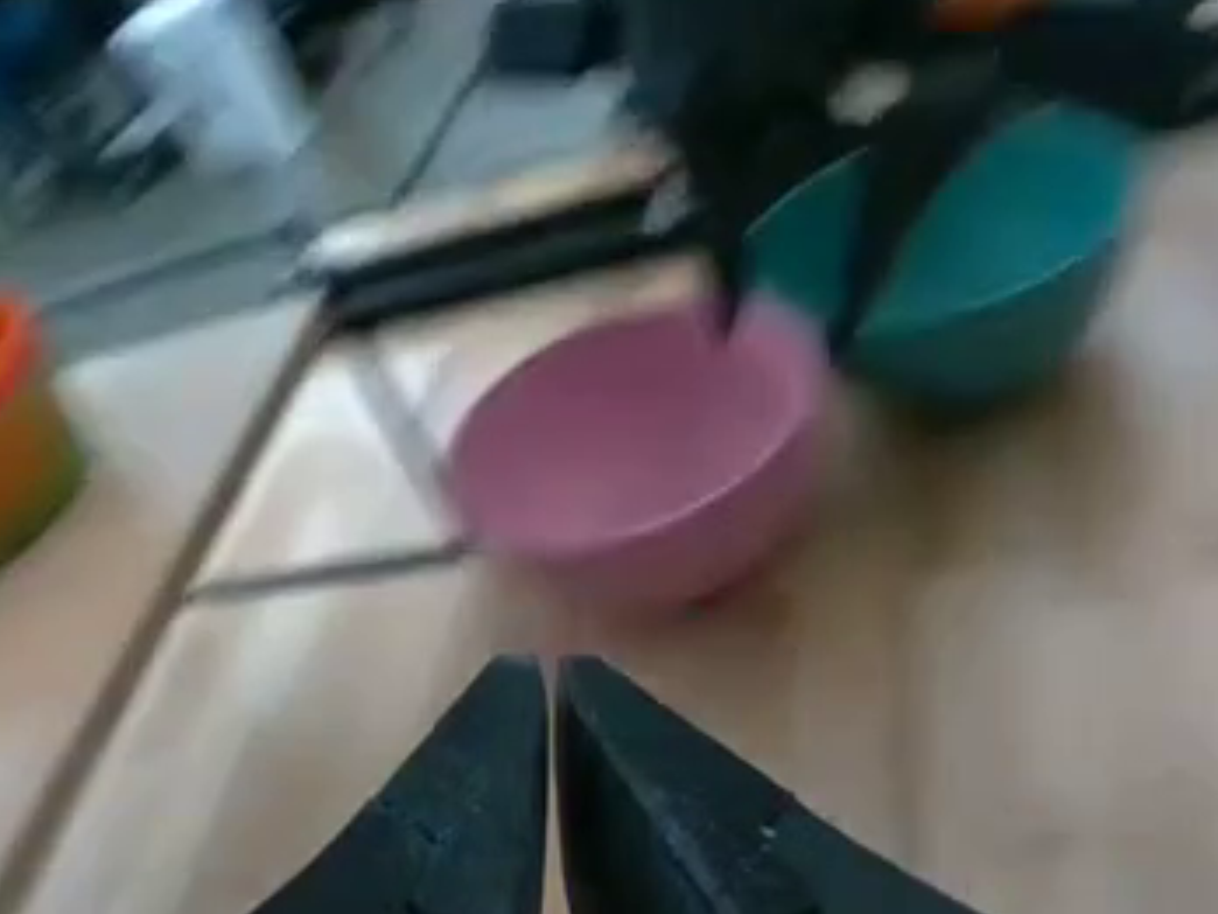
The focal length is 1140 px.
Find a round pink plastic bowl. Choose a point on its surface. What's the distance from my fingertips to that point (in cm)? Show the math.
Where the fingertips would meet: at (549, 704), depth ~ 11.0 cm
Round pink plastic bowl: at (631, 453), depth ~ 49.7 cm
Ahead = object depth - fingertip depth = 49.7 - 11.0 = 38.7 cm
Right of the fingertips ~ 7.2 cm
Down from the fingertips ~ -4.2 cm
Straight-line distance = sqrt(ahead**2 + right**2 + down**2) = sqrt(38.7**2 + 7.2**2 + (-4.2)**2) = 39.6 cm
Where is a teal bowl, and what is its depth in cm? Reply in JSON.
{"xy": [960, 334], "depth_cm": 40.8}
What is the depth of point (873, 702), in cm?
38.3
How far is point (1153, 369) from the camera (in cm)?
44.2
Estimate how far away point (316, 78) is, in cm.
436.5
